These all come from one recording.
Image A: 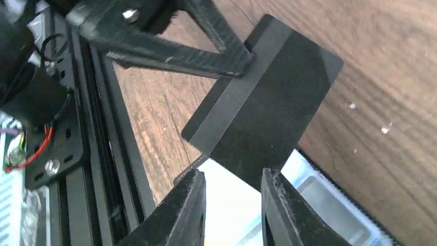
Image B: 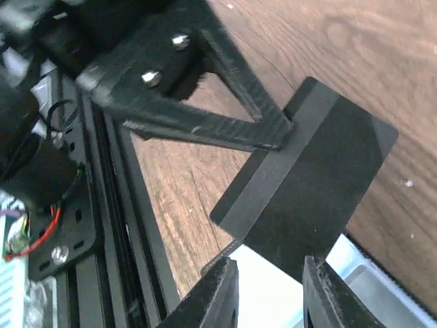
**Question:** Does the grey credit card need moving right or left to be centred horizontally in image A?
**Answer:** left

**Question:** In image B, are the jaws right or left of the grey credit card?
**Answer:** left

